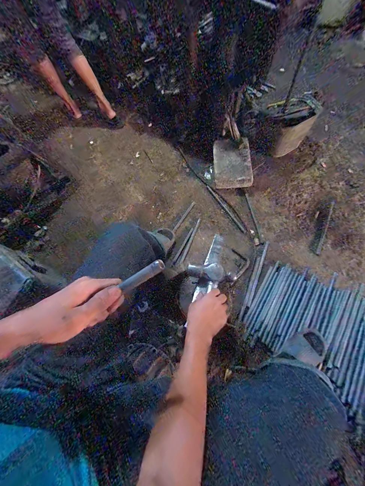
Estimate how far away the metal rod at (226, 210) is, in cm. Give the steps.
Edge pixels: (207, 185), (246, 232)
Real size ≈ 33.0 cm
Size in pixels = √((246 − 207)² + (232 − 185)²) = 61 px
Focal length ≈ 210 px
Depth = focal length × real size / size in pixels = 210 × 33.0 / 61 = 113.6 cm
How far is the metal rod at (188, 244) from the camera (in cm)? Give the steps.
Edge pixels: (200, 218), (180, 264)
Real size ≈ 24.7 cm
Size in pixels = √((200 − 180)² + (264 − 218)²) = 50 px
Depth = focal length × real size / size in pixels = 210 × 24.7 / 50 = 103.7 cm
